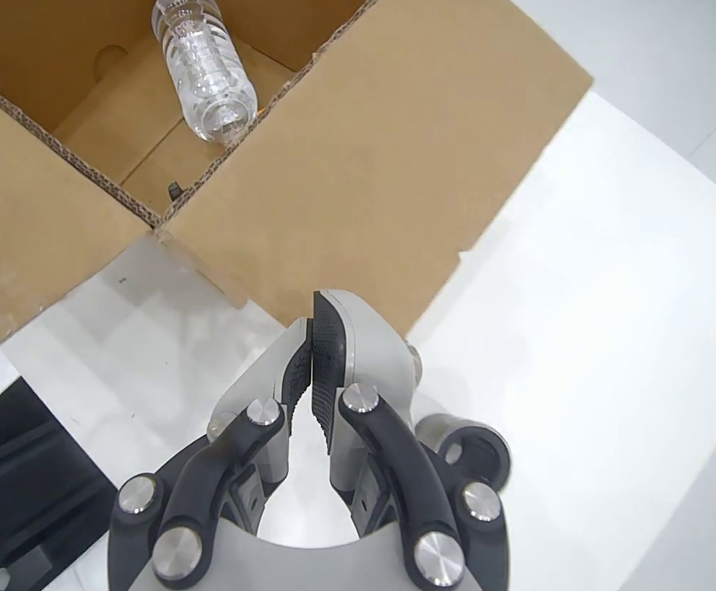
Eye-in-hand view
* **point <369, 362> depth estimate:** 0.089 m.
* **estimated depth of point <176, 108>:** 0.357 m.
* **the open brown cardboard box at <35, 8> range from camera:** 0.255 m.
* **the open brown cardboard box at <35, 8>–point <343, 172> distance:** 0.345 m.
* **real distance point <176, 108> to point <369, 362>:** 0.399 m.
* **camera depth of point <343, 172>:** 0.174 m.
